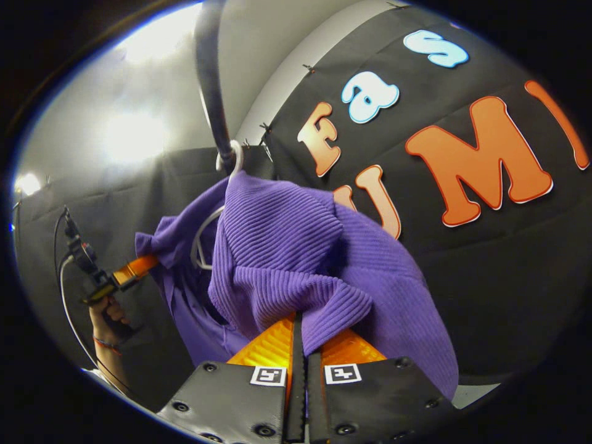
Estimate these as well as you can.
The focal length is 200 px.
**The point at x=309, y=110 is how far from the camera? Reply in plain English.**
Estimated at 0.833 m.

**The point at x=414, y=108 is how far from the camera? Reply in plain English.**
Estimated at 0.424 m.

**The point at x=299, y=97 is how far from the camera? Reply in plain English.**
Estimated at 0.871 m.

**The point at x=255, y=149 is how far from the camera? Reply in plain English.**
Estimated at 1.189 m.

**The point at x=385, y=129 is how far from the camera? Reply in plain English.**
Estimated at 0.536 m.

**The point at x=179, y=102 is how far from the camera? Reply in plain English.**
Estimated at 1.603 m.

